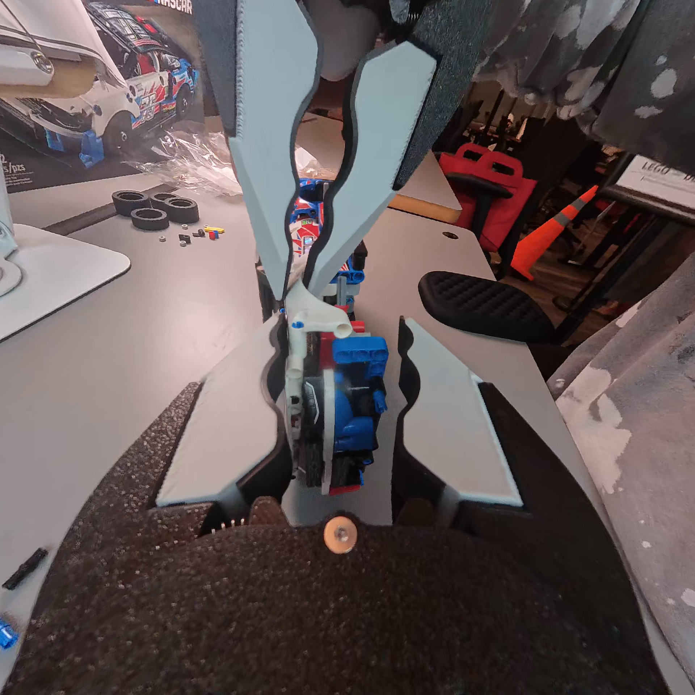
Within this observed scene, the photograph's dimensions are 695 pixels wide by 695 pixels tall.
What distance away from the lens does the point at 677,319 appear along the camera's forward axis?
23.3 cm

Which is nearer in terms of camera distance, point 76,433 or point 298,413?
point 298,413

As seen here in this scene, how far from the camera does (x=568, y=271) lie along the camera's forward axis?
278.4 cm

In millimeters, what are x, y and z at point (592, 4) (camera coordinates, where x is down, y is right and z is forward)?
(-222, 159, 189)

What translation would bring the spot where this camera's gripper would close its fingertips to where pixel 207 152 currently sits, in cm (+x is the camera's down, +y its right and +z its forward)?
(-32.3, -24.2, 35.3)

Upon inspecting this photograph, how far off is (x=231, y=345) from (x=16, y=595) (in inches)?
7.29

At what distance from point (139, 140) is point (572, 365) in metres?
0.75

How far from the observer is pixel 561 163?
101.0 centimetres

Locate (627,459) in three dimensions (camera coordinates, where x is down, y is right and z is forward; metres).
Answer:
(0.085, 0.212, 0.220)

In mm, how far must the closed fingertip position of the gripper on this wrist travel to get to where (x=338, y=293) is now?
32

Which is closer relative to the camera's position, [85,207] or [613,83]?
[613,83]

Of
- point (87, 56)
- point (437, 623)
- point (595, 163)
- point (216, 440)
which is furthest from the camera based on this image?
point (595, 163)

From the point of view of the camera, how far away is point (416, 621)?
42 mm

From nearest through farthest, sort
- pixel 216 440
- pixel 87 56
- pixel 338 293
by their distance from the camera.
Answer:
pixel 216 440 → pixel 338 293 → pixel 87 56

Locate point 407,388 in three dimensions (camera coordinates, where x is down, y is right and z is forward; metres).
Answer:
(0.016, 0.023, 0.112)

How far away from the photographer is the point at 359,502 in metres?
0.19

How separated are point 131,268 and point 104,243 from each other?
2.55 inches

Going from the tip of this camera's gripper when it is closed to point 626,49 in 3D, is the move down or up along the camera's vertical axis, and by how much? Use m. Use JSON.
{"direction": "up", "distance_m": 0.208}

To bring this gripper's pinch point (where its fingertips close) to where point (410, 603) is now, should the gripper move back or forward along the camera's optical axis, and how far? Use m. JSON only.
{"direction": "back", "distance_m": 0.109}

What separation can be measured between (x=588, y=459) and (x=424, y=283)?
0.869ft

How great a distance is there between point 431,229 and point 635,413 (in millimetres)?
512

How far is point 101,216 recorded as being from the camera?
1.288 feet

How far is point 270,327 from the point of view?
0.395ft

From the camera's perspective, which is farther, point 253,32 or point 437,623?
point 253,32

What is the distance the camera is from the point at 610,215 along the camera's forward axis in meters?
3.03

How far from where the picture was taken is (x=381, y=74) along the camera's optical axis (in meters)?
0.10

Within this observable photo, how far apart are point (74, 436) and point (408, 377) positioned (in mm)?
218
